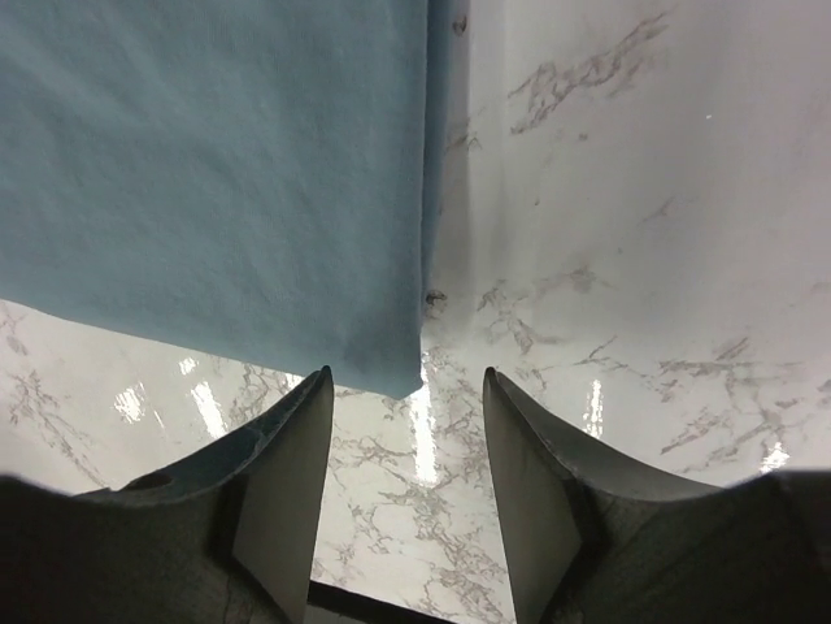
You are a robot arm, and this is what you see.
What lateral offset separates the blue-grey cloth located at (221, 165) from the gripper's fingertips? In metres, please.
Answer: 0.056 metres left.
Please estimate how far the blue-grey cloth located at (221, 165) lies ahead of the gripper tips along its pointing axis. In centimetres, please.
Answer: Approx. 5.4 centimetres.
